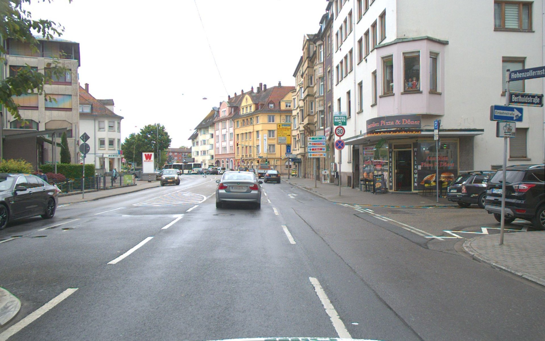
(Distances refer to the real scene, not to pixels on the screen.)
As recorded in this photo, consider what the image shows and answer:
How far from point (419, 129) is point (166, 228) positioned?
48.9 ft

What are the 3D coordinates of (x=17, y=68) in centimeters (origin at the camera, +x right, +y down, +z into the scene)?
(-262, -96, 463)

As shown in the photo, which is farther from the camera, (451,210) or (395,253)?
(451,210)

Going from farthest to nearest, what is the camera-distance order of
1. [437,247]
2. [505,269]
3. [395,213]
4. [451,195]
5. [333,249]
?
[451,195], [395,213], [437,247], [333,249], [505,269]

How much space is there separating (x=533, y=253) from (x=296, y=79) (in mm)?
71383

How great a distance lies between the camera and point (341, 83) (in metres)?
38.3

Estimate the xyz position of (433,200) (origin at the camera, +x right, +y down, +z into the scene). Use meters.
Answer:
(7.46, 1.50, 21.89)

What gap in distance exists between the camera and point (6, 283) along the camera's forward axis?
602 centimetres

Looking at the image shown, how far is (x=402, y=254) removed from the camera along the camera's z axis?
8417 millimetres

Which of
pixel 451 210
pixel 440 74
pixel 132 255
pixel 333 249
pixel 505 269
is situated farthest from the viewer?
pixel 440 74

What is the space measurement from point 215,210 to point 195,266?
9176 mm

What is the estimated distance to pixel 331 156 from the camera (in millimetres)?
43935

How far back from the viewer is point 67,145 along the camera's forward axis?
4337 centimetres

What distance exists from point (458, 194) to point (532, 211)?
748cm

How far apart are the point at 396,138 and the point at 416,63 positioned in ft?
17.5

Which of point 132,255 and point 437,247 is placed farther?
point 437,247

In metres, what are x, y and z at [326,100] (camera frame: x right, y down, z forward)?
(4.99, -6.45, 45.95)

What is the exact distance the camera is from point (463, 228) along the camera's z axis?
484 inches

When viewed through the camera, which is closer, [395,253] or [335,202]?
[395,253]

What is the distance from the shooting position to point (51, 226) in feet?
41.9

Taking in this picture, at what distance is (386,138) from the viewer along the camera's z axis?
25.5m

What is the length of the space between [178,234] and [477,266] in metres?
6.33

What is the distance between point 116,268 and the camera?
22.9 feet
